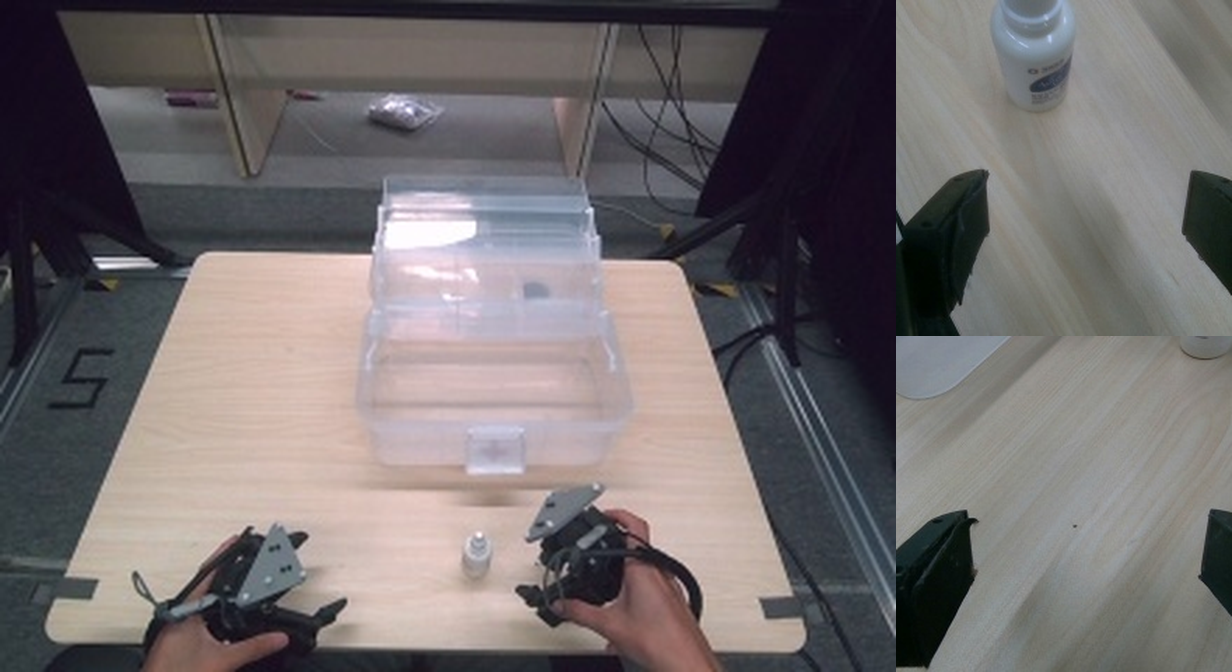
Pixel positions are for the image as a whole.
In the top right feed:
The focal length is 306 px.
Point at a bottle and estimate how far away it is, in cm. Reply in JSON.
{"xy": [1034, 58], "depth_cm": 10.7}
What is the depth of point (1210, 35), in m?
0.166
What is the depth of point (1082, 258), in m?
0.142
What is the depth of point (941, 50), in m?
0.159
